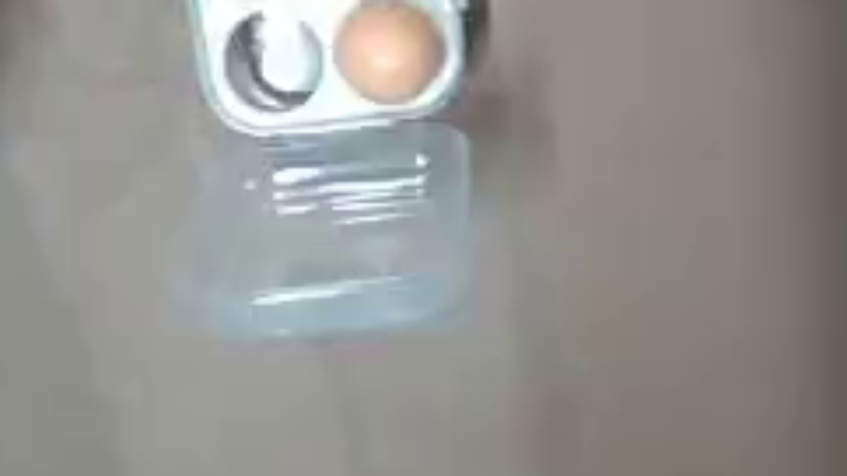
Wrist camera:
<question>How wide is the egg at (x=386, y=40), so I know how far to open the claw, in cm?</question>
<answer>It's about 4 cm across.</answer>
